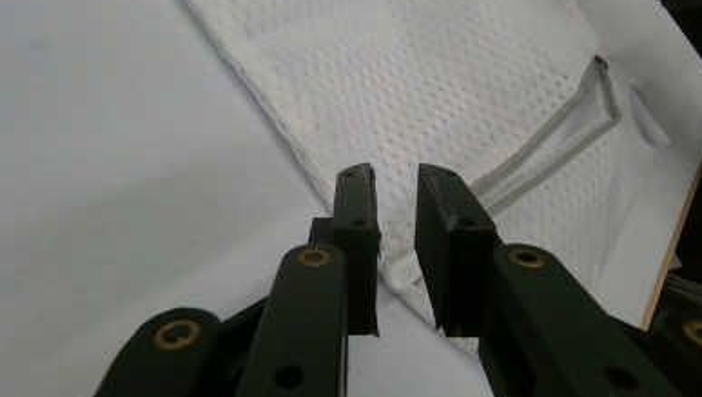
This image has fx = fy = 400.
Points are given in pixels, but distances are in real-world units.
- How far does point (570, 211) sit from point (198, 9)? A rough figure will do.
- 21cm
- Find the depth of point (570, 211). A rough figure will do.
- 22cm
- I'd like to know which is nearer the camera: point (242, 13) or point (606, 200).
- point (242, 13)
- Is point (476, 256) further back in the scene than point (198, 9)?
- no
- Is point (254, 91) more distant from the camera than 7cm?
- yes
- Depth reading at point (331, 109)? A rough figure will do.
- 16cm
- So how far is point (606, 200) from point (254, 91)? A rough figure will do.
- 22cm
